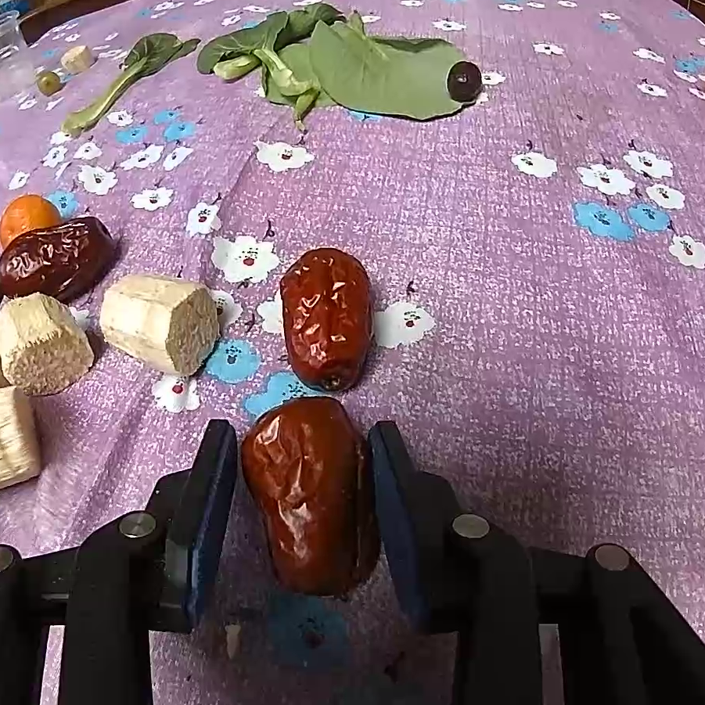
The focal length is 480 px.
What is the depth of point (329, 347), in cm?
12.9
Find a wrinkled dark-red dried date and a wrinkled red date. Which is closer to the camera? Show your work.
Wrinkled dark-red dried date: pixel (59, 261), depth ≈ 17.5 cm
Wrinkled red date: pixel (328, 311), depth ≈ 13.4 cm
Depths: 13.4 < 17.5
Answer: wrinkled red date
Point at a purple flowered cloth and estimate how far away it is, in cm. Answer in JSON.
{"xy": [649, 329], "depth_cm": 13.1}
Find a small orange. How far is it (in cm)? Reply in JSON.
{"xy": [28, 212], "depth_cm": 19.2}
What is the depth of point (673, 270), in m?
0.143
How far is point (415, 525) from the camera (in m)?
0.079
